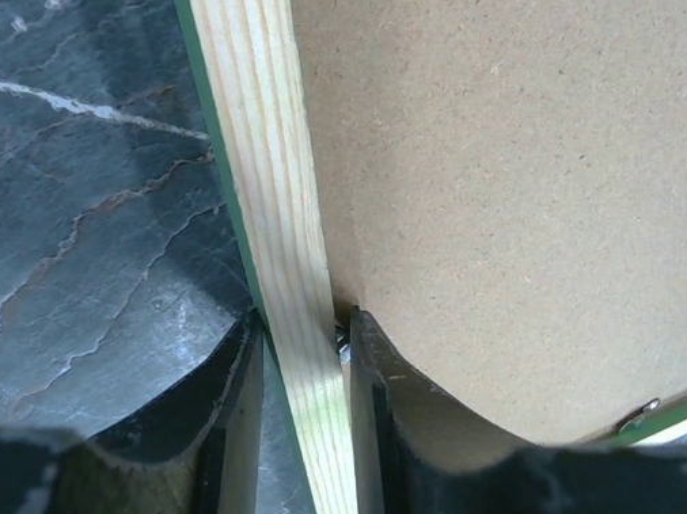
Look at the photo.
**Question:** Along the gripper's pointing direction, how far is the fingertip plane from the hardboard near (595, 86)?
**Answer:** Along where the gripper points, the separation between its tips and the hardboard near (595, 86) is 4.0 centimeters.

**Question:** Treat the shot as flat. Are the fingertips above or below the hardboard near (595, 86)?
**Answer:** In the shot, the fingertips are below the hardboard near (595, 86).

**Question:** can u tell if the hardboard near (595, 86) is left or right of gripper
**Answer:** To center on the hardboard near (595, 86), the arm must translate right.

